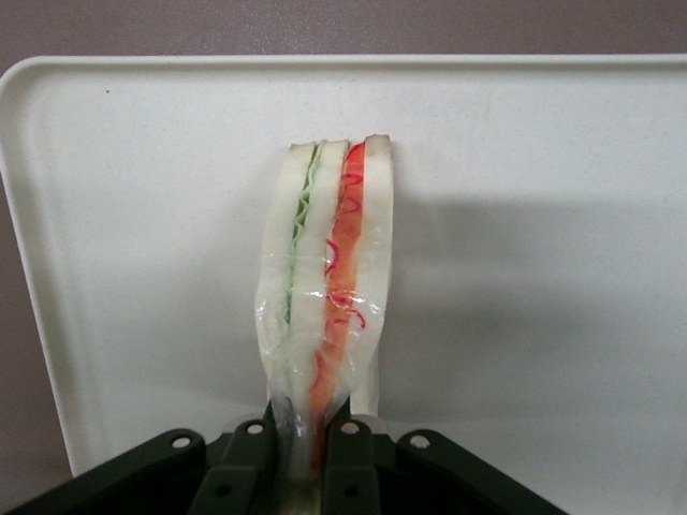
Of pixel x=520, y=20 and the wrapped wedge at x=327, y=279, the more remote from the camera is pixel x=520, y=20.
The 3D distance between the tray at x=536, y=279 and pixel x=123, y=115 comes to 22.3 cm.
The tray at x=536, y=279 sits 21.4 cm from the camera.
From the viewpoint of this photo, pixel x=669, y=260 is 20.6 cm away.
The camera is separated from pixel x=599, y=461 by 24.3 cm.
